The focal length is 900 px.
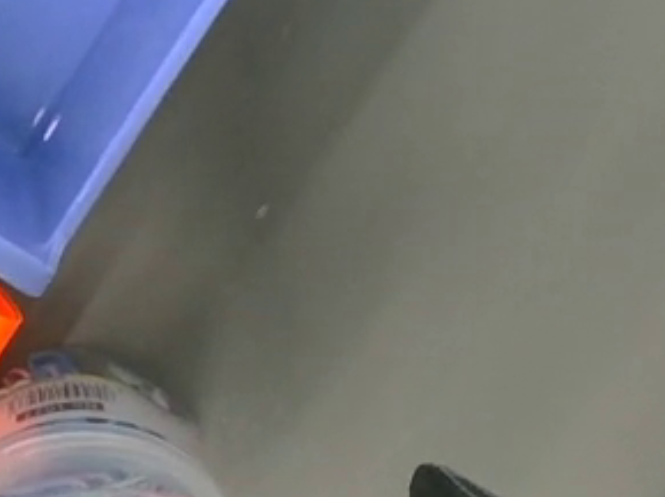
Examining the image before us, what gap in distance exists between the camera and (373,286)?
0.669 feet

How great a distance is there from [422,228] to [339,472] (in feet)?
0.196

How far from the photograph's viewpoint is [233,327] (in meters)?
0.196

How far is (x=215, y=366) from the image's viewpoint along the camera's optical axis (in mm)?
196

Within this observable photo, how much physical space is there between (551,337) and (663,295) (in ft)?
0.095

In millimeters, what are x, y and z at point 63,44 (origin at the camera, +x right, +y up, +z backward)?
(-51, 38, -170)

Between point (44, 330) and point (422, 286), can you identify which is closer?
point (44, 330)

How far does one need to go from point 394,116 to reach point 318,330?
1.89 inches

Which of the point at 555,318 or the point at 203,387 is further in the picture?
the point at 555,318

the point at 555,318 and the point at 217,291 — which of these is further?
the point at 555,318

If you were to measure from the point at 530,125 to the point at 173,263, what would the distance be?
0.082m

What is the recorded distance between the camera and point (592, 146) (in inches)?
8.37

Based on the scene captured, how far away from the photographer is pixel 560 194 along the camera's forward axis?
0.213 metres

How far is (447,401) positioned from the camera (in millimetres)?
216

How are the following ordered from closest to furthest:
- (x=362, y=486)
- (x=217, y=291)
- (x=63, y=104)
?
(x=63, y=104)
(x=217, y=291)
(x=362, y=486)

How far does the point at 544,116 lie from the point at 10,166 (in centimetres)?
11.4

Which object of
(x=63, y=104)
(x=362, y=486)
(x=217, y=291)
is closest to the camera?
(x=63, y=104)

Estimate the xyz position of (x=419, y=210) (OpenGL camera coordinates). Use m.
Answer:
(0.018, 0.008, -0.203)

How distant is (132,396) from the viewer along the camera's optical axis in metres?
0.169

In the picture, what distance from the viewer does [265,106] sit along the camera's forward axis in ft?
0.616

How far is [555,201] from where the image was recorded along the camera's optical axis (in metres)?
0.213

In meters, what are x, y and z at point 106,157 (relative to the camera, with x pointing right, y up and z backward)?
(-0.028, 0.011, -0.110)

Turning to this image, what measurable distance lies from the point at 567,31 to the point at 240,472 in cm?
11.8
